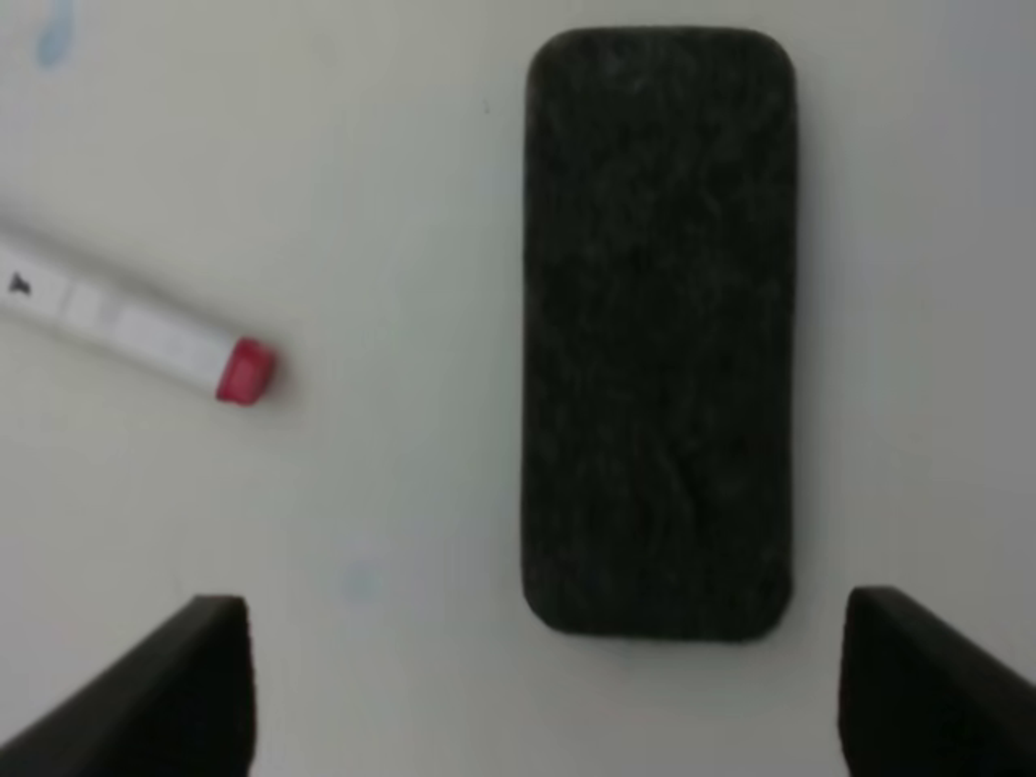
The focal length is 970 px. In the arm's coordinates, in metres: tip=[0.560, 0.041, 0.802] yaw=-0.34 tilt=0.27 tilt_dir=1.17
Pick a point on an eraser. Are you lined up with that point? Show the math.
Eraser: at (661, 331)
Going straight down, the gripper lands at: (531, 511)
Gap right in the picture ≈ 0.024 m
Gap up in the picture ≈ 0.034 m
Picture right, in the arm's axes = (cos(yaw), sin(yaw)) = (cos(-0.34), sin(-0.34)) = (0.943, -0.333)
Picture up, in the arm's axes = (-sin(yaw), cos(yaw)) = (0.333, 0.943)
Move = gap right · picture right + gap up · picture up = 0.024 · (0.943, -0.333) + 0.034 · (0.333, 0.943) = (0.034, 0.024) m
Goal = tip + move = (0.560, 0.041) + (0.034, 0.024) = (0.594, 0.065) m
Length of the move = √(0.034² + 0.024²) = 0.042 m
Lined up (within 0.02 m)? 0.042 ≥ 0.02, so no
